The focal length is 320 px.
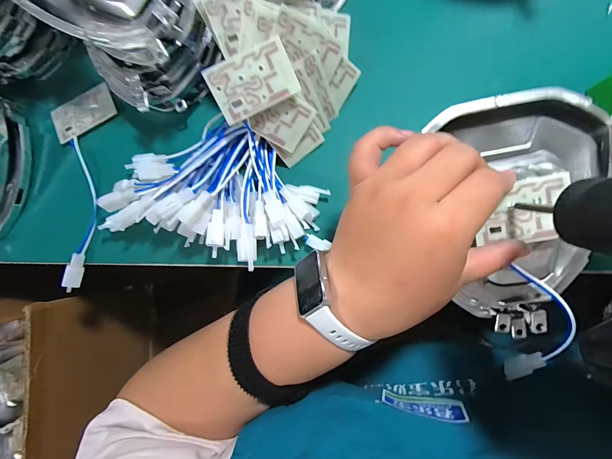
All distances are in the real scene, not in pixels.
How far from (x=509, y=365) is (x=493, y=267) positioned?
0.372 feet

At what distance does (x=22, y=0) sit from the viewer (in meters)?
0.23

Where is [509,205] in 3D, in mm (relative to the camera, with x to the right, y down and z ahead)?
(128, -15, 203)

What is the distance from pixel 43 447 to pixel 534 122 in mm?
499

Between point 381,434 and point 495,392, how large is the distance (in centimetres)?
10.9

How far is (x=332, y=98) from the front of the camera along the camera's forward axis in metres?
0.27

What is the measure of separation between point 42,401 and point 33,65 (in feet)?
1.04

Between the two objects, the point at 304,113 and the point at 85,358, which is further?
the point at 85,358

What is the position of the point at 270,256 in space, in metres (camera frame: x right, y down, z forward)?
(-0.030, 0.023, 0.277)

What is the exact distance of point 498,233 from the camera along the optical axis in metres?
0.21

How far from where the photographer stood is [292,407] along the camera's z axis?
0.24 metres

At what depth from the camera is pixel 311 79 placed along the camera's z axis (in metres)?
0.26

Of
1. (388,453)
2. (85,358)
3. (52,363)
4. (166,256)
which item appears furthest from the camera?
(85,358)

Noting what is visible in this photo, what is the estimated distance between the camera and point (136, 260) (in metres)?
0.29

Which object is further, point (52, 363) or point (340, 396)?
point (52, 363)

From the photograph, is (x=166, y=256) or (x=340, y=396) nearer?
(x=340, y=396)

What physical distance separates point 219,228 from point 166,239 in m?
0.06

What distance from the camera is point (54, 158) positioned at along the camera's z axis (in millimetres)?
322

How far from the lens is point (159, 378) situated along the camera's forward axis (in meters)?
0.25

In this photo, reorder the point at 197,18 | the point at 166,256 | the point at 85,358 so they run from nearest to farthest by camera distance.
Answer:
1. the point at 197,18
2. the point at 166,256
3. the point at 85,358

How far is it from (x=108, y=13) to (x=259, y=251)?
20.8 cm

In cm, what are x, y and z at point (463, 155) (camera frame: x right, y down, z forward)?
(8.6, -4.1, 17.7)

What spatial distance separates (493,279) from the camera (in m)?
0.23
